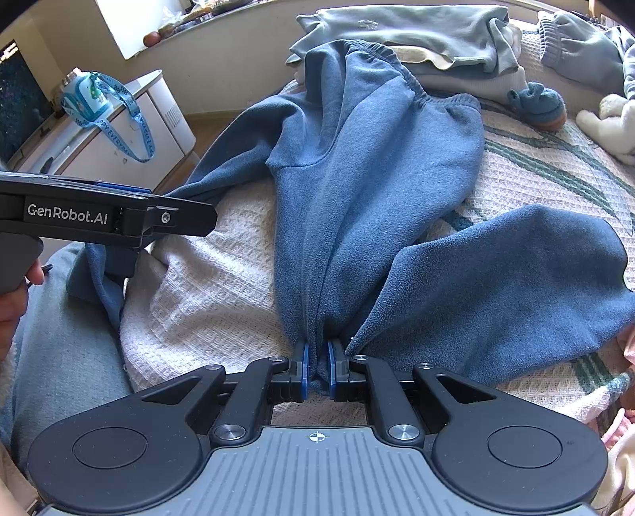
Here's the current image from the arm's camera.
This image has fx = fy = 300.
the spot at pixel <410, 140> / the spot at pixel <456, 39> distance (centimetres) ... 22
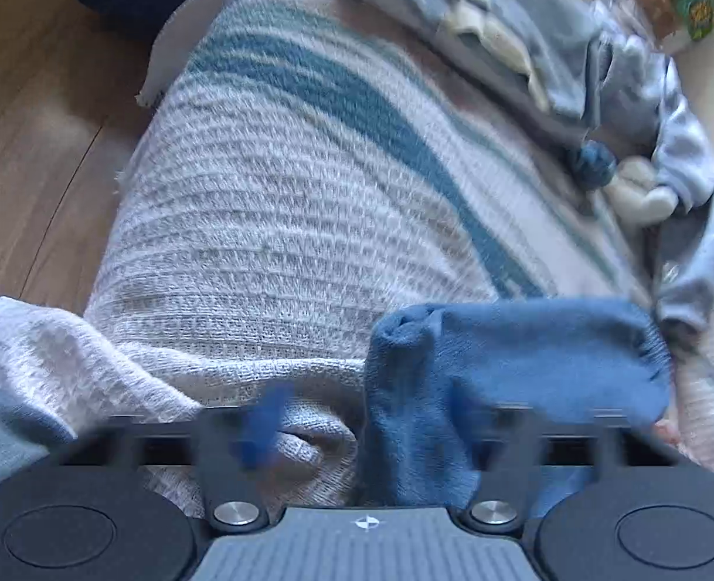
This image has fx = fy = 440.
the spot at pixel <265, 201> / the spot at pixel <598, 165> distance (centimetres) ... 35
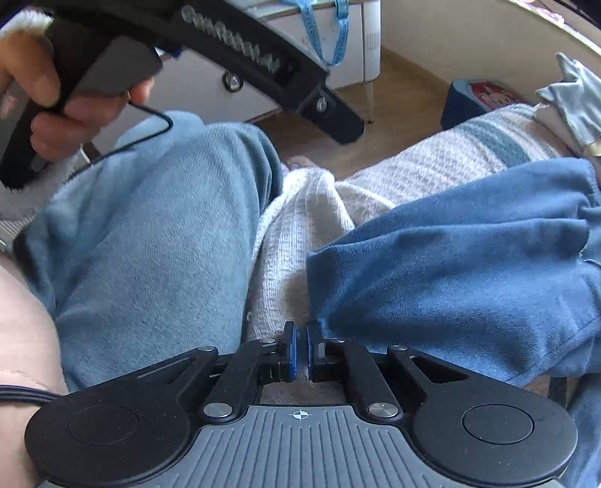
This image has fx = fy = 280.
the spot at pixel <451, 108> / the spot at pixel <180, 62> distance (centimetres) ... 66
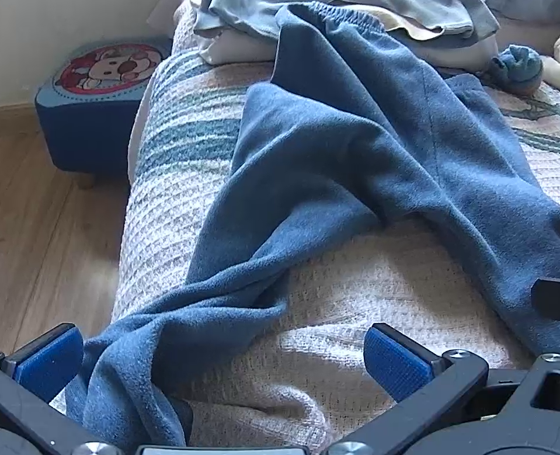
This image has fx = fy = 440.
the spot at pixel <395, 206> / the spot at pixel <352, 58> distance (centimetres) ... 14
